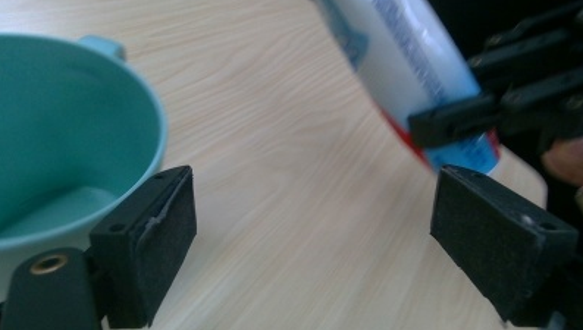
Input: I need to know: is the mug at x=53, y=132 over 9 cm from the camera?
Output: Yes.
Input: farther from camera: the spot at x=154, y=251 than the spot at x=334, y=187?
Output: No.
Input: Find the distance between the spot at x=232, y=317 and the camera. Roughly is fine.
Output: About 18 cm.
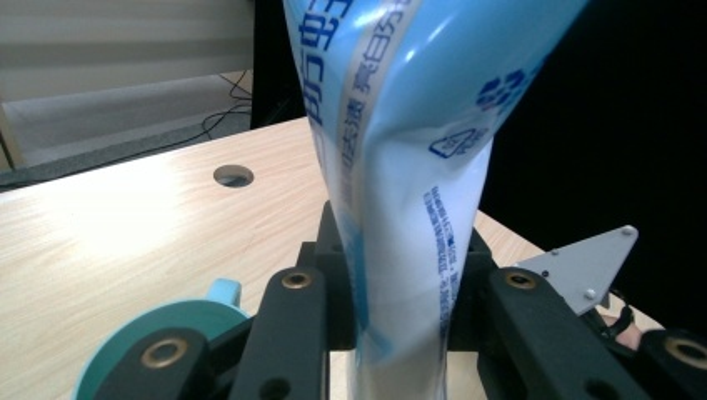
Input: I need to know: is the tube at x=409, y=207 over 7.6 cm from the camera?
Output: No.
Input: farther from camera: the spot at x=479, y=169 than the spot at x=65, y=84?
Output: No.
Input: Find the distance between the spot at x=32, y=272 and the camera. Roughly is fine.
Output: About 30 cm.
